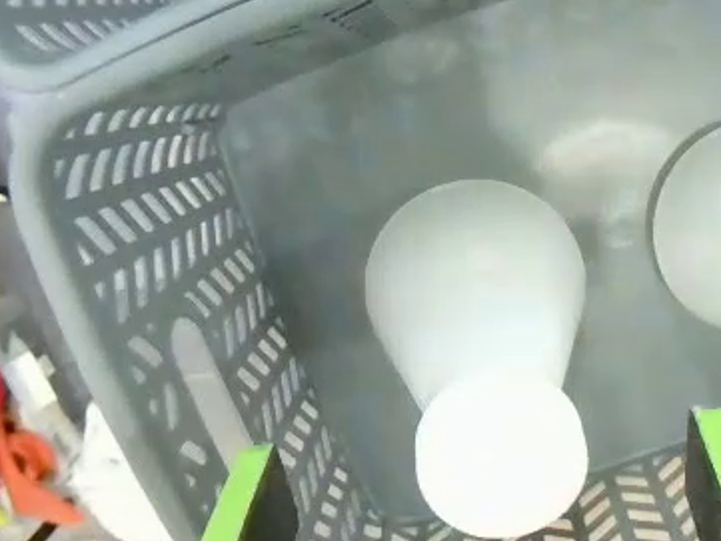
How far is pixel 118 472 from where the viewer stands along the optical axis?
131.1 cm

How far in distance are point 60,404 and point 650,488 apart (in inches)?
49.39

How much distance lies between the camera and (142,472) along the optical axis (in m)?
0.184

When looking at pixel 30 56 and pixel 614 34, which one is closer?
pixel 30 56

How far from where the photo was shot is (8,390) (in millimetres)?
1232

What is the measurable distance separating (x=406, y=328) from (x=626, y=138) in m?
0.122

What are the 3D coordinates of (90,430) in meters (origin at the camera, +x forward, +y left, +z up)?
(1.285, 0.511, -0.301)

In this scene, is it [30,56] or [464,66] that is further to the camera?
[464,66]

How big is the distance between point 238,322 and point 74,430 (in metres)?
1.180

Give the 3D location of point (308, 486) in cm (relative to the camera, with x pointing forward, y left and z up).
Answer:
(26.7, 2.0, -8.2)

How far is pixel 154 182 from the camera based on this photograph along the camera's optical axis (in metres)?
0.227

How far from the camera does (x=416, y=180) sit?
27.6 cm

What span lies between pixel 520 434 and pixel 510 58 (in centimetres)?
15.9

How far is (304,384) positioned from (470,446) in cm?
15.4

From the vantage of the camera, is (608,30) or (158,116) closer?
(158,116)

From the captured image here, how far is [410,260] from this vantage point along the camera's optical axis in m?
0.242

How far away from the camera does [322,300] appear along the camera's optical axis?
0.964ft

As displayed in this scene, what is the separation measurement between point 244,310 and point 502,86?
0.417 ft

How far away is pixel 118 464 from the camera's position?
51.56 inches

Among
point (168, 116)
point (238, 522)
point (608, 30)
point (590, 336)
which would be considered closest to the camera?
point (238, 522)

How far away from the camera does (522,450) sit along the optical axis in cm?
15.1

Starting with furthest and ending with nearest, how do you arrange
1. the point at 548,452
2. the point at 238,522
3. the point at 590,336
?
the point at 590,336, the point at 548,452, the point at 238,522

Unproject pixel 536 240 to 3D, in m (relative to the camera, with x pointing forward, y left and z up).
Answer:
(0.238, -0.059, 0.010)
